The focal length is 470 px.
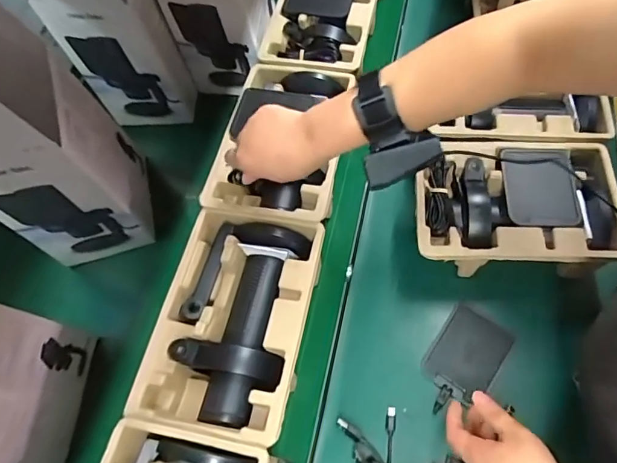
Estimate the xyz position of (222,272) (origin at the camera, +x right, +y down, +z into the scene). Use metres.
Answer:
(-0.094, 0.043, 0.555)

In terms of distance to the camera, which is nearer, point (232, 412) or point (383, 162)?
point (383, 162)

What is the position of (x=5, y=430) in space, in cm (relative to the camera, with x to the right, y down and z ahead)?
(-27.4, 17.8, 49.3)

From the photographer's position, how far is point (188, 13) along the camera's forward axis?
0.63 metres

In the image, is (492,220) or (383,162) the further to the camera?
(492,220)

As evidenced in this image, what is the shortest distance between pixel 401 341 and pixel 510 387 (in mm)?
139

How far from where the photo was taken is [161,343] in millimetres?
506

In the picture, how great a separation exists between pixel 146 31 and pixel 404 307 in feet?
1.58

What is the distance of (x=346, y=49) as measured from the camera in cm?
63.3

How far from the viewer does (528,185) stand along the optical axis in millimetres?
499

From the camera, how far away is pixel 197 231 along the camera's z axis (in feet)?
1.81

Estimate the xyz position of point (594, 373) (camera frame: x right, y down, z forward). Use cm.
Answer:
(27.7, 13.7, 43.4)

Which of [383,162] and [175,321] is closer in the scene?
[383,162]

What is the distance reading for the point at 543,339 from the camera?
53.8 centimetres

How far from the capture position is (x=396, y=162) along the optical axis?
0.40m

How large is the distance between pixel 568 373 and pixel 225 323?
39.1 centimetres

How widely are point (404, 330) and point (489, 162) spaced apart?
0.786 feet

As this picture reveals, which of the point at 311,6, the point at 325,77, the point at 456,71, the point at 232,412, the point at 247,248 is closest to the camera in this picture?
the point at 456,71

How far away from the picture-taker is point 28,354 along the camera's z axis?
1.702 feet

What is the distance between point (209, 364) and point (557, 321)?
397 millimetres

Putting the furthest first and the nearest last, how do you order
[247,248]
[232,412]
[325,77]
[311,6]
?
[311,6], [325,77], [247,248], [232,412]

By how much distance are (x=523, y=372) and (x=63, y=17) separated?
0.69m

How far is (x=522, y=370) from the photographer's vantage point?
534 millimetres
